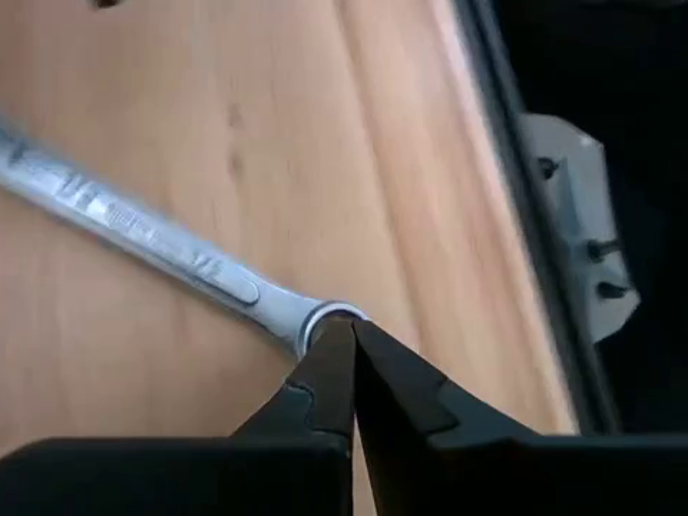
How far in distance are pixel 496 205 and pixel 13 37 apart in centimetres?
14.4

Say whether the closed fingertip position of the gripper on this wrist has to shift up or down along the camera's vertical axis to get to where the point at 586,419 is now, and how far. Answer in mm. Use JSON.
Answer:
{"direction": "down", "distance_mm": 32}

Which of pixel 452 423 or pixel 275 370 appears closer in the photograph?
pixel 452 423

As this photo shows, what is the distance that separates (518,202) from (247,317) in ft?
0.349

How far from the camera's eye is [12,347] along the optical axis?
0.284ft

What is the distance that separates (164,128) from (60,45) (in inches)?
1.18

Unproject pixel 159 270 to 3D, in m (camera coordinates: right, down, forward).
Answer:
(-0.043, 0.003, 0.104)

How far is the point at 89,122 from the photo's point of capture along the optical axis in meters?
0.104

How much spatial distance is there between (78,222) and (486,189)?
0.124 metres

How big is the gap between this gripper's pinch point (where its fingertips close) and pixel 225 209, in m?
0.045

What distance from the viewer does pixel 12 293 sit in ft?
0.292

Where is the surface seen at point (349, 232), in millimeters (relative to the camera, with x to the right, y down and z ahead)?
(1, -7, 130)

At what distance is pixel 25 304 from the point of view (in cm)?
9.0

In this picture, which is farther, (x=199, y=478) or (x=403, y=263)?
(x=403, y=263)

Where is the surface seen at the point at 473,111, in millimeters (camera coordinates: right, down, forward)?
(45, -52, 168)

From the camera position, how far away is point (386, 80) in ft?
0.498

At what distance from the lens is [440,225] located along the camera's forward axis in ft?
0.482

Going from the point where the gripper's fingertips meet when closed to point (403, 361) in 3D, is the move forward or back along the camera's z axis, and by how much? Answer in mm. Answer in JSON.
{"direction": "back", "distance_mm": 27}

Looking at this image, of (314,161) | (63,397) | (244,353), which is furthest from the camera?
(314,161)

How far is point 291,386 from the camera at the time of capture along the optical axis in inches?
2.79

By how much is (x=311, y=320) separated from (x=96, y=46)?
8.5 centimetres

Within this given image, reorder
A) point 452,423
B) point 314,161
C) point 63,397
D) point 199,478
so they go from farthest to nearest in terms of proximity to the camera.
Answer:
point 314,161 > point 63,397 > point 452,423 > point 199,478

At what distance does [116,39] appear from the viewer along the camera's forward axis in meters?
0.112

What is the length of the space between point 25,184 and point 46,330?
0.102ft

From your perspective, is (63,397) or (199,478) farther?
(63,397)

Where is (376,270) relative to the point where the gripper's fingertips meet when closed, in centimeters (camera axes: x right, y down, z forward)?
(0.7, -1.7, 2.1)

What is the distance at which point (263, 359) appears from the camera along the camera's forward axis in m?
0.111
